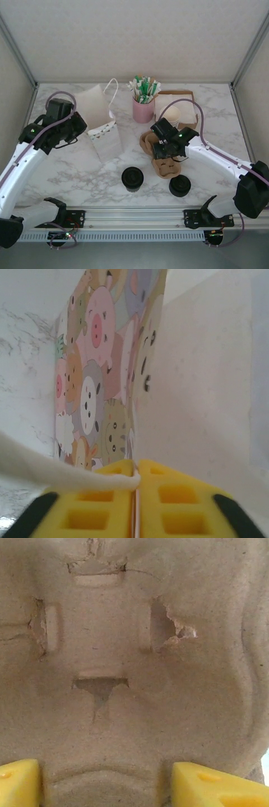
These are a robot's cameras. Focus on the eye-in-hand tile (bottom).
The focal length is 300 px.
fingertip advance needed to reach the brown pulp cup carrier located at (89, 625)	52 mm
